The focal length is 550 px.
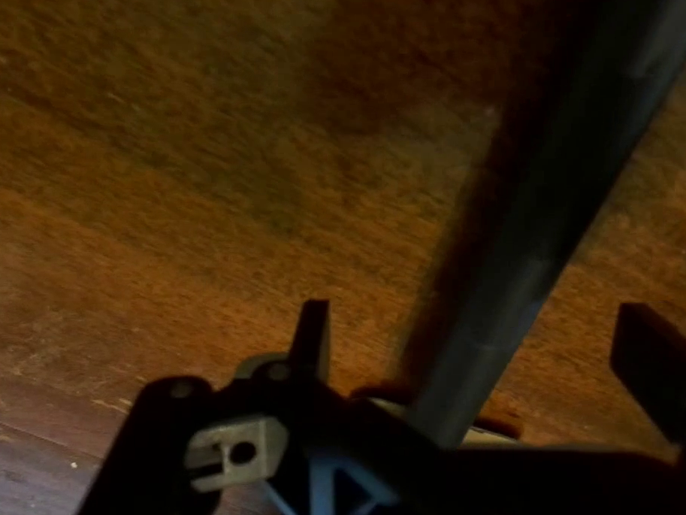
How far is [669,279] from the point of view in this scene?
180 mm

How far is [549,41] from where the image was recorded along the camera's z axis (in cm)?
13.7

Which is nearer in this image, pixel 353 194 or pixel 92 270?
pixel 353 194

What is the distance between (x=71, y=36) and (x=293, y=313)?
0.115m

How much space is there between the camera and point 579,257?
0.586ft

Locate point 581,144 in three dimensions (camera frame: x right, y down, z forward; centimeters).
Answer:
(6.0, -2.8, 13.5)

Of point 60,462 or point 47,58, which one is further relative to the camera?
point 60,462

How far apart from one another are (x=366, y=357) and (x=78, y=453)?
0.603 ft

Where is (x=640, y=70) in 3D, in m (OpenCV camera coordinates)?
(0.067, -0.042, 0.122)

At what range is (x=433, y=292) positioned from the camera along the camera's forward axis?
197mm

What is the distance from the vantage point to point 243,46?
148 millimetres

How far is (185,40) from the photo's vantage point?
149 millimetres

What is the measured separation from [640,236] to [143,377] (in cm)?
20.9

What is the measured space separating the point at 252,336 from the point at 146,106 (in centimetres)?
9.9

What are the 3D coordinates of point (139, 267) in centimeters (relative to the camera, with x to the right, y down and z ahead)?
(-7.5, 0.4, 20.6)

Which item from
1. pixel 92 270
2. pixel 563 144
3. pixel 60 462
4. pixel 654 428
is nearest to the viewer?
pixel 563 144

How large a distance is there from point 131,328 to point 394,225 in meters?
0.121

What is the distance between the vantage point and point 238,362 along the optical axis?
0.774ft

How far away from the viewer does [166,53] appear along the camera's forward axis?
15.2 centimetres

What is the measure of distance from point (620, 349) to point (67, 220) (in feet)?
0.603

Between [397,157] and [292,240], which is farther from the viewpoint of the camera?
[292,240]

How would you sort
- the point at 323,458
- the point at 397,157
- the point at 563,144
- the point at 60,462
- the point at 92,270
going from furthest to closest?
the point at 60,462
the point at 92,270
the point at 397,157
the point at 563,144
the point at 323,458

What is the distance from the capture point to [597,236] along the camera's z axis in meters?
0.173
